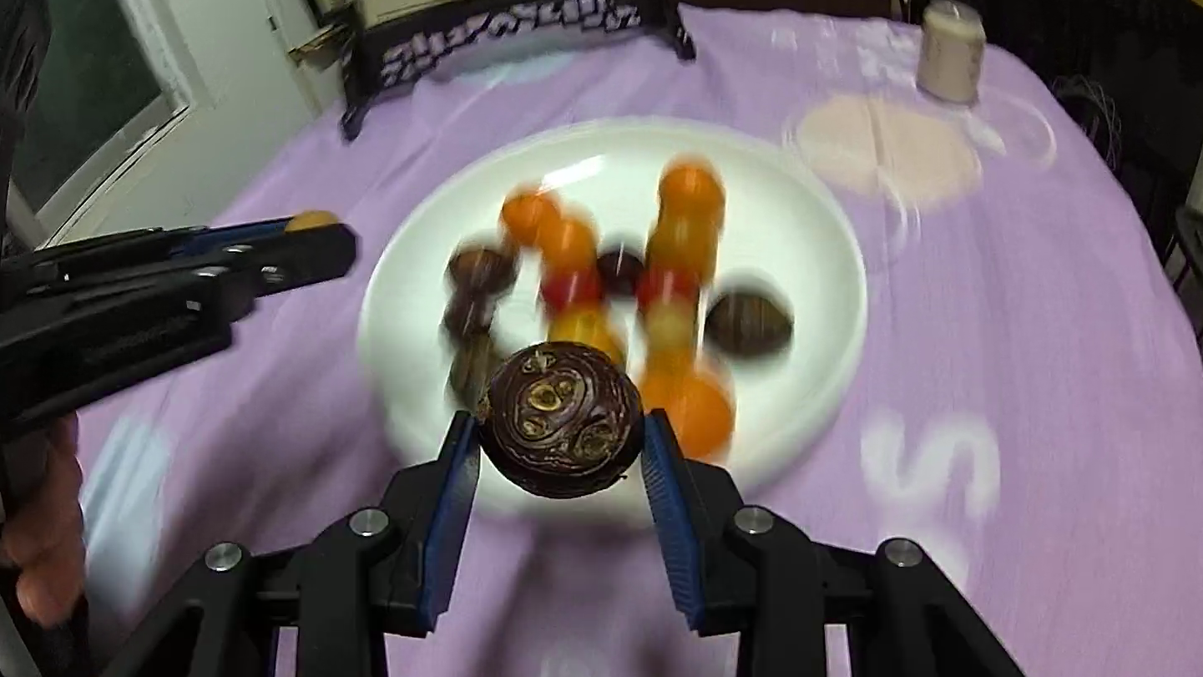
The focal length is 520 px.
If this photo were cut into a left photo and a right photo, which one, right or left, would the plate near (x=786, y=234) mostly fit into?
right
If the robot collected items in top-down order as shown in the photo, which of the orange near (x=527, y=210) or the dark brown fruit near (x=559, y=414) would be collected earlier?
the orange
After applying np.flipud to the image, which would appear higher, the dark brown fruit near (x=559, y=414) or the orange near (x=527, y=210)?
the dark brown fruit
